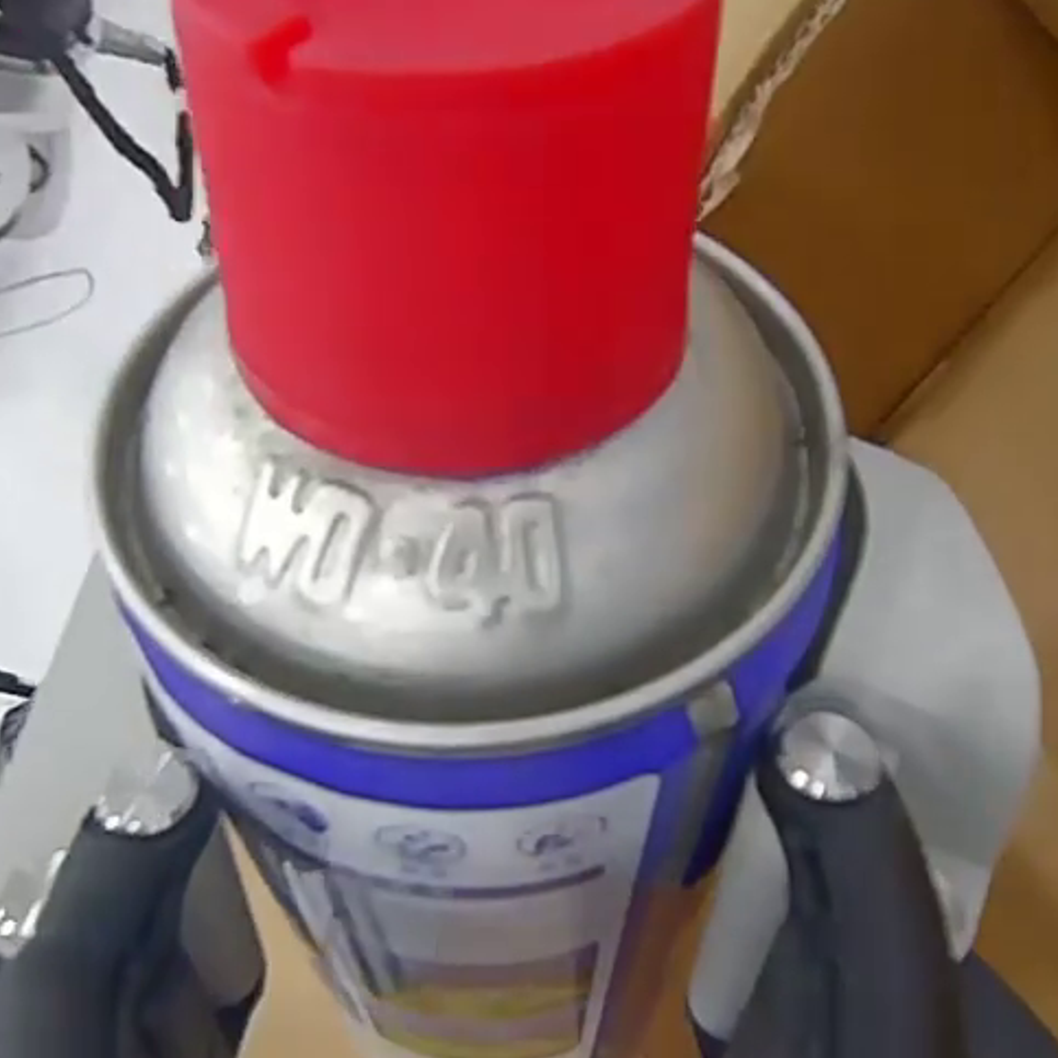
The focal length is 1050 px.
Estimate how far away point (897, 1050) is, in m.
0.068
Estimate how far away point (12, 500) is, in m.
2.456
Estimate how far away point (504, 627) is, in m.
0.075
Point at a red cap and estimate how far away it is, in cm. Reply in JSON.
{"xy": [450, 62], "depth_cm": 5.6}
